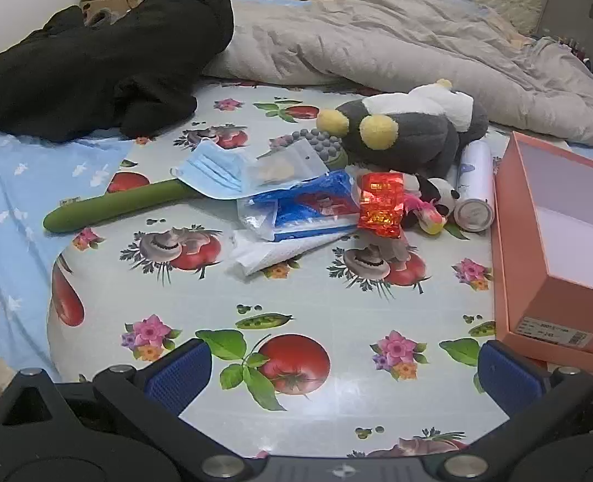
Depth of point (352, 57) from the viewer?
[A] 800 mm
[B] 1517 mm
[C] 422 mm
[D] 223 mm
[A] 800 mm
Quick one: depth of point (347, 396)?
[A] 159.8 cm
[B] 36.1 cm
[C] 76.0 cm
[B] 36.1 cm
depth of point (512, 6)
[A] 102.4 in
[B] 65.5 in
[B] 65.5 in
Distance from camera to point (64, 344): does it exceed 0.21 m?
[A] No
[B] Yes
[B] Yes
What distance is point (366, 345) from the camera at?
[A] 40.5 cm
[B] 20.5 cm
[A] 40.5 cm
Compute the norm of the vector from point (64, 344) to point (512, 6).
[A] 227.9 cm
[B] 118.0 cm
[A] 227.9 cm
